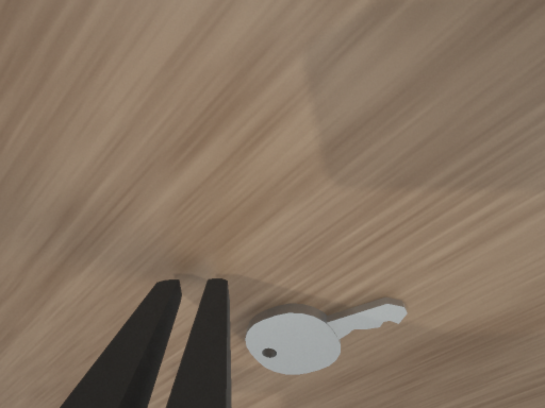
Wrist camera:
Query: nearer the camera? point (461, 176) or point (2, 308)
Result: point (461, 176)
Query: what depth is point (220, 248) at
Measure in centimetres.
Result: 8.0 cm
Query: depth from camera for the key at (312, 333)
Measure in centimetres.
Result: 8.8 cm
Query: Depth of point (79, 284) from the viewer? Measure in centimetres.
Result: 9.0 cm
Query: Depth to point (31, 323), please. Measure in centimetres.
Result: 10.0 cm
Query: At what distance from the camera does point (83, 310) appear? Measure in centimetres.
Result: 9.5 cm
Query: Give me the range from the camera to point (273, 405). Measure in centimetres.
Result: 11.2 cm
